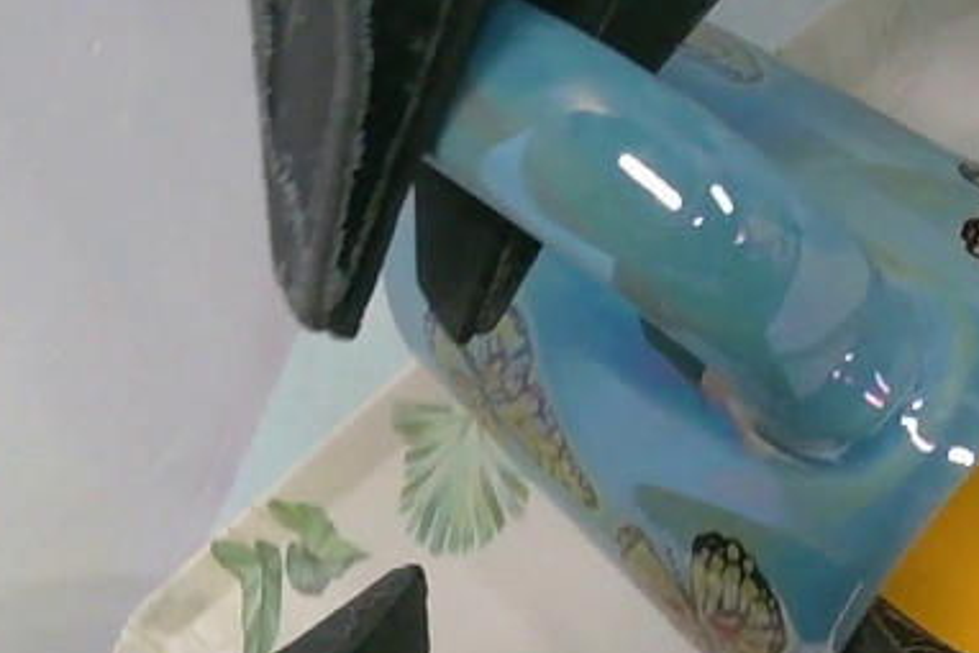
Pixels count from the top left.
- Starting above the blue butterfly mug, does the gripper need to move left in the image to reach the mug handle?
= yes
- Compared with the blue butterfly mug, which side edge of the frame is the mug handle closer to, left or right?
= left
- If the picture were mirrored top-to-bottom, would the mug handle then sit nearer the bottom edge than the blue butterfly mug?
= yes
